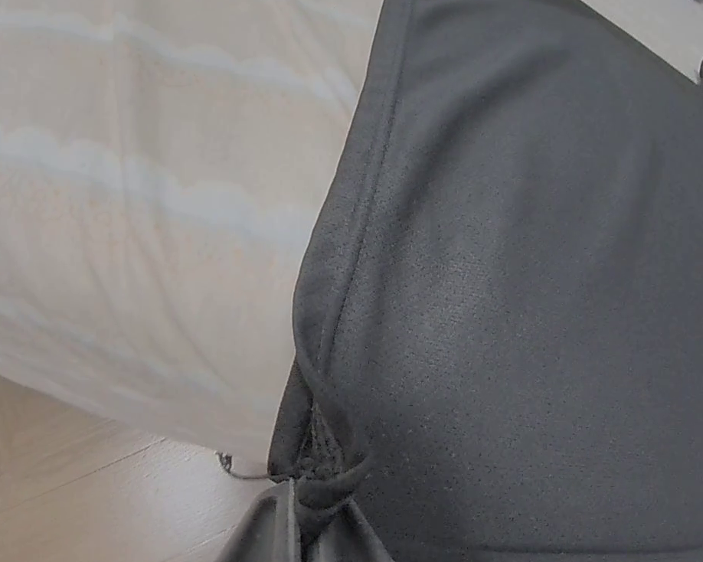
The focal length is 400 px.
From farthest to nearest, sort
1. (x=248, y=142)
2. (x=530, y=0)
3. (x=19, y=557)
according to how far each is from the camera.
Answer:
(x=19, y=557) > (x=530, y=0) > (x=248, y=142)

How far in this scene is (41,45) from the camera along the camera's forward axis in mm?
135

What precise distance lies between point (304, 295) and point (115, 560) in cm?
48.5

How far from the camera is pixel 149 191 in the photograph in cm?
12.3

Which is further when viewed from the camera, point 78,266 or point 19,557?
point 19,557

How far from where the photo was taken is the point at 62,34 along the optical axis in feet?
0.463

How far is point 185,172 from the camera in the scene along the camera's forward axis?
0.129 m

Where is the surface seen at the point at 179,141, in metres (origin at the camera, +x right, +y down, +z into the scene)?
(-0.062, -0.052, 0.133)

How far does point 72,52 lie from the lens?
13.8 cm

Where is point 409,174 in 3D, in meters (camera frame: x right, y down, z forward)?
(0.023, -0.042, 0.156)

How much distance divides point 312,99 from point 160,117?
0.064 meters

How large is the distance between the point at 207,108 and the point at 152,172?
0.038 metres

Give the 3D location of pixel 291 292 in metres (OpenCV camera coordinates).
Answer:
(-0.019, 0.004, 0.127)

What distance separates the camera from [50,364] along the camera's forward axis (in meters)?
0.151

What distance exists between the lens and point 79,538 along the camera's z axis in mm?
357

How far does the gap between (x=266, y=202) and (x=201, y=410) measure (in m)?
0.091

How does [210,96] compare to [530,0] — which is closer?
[210,96]

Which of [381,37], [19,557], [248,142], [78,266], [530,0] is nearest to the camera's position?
[78,266]

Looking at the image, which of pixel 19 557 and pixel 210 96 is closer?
pixel 210 96

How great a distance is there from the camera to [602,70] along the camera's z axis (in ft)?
0.830

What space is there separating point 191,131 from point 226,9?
9.6 cm

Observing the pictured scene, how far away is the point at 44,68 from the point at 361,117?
143 mm

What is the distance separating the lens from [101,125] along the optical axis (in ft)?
0.416
